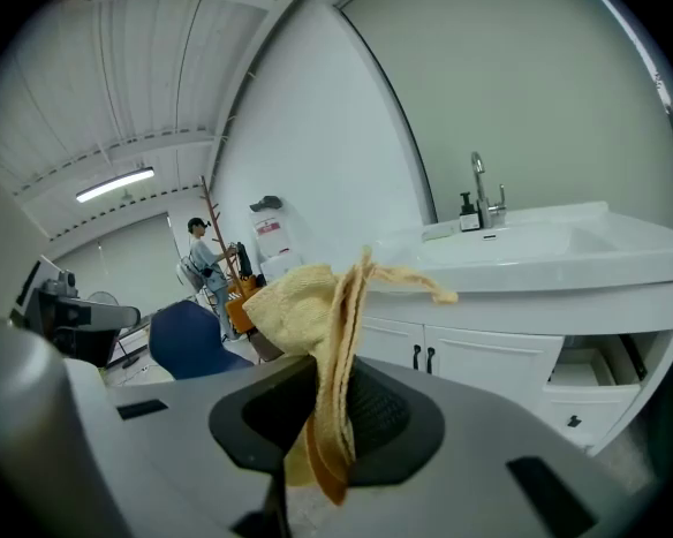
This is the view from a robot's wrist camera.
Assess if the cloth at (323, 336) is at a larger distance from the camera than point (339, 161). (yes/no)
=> No
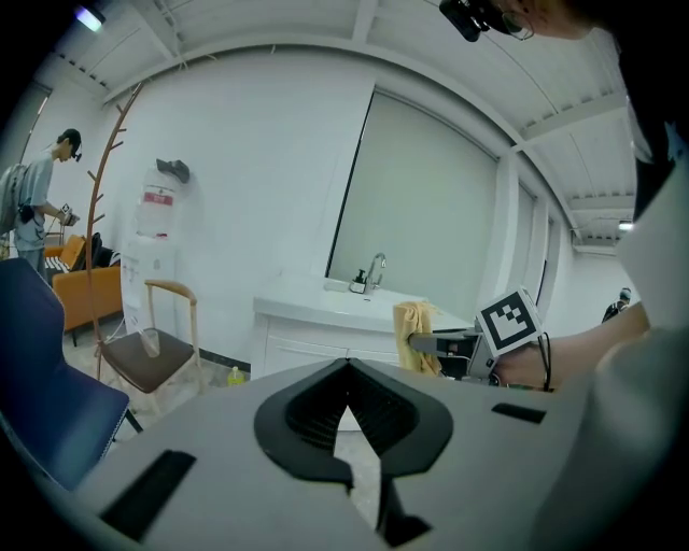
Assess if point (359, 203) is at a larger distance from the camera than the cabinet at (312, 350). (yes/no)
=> Yes
